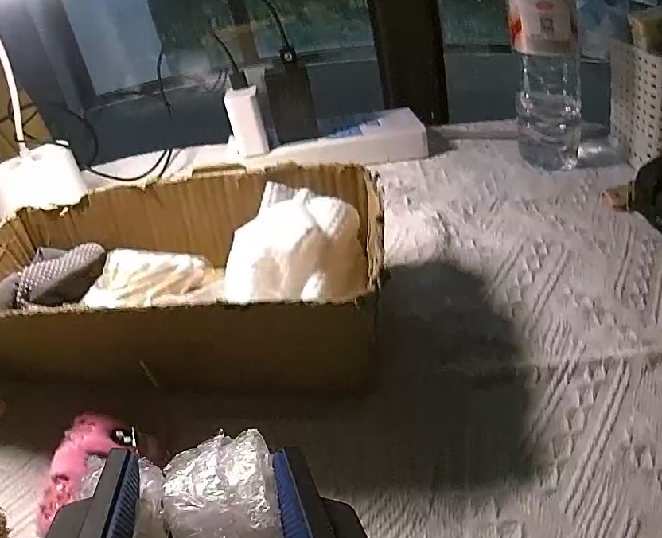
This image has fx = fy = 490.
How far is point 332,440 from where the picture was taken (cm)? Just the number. 21.5
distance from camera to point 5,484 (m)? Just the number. 0.197
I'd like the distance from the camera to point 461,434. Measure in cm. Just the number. 21.1
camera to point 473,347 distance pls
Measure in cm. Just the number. 25.3
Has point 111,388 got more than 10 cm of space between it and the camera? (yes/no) Yes.
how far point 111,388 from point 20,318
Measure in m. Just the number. 0.068
